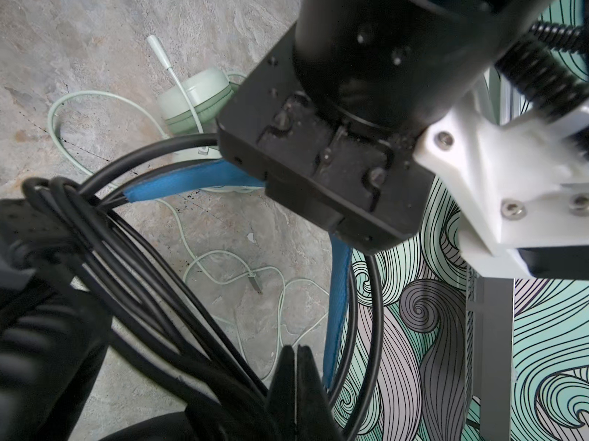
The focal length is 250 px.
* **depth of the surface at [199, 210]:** 0.405 m.
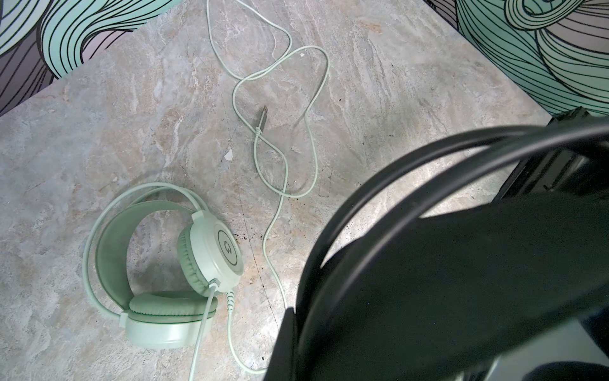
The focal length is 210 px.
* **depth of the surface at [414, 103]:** 0.440 m.
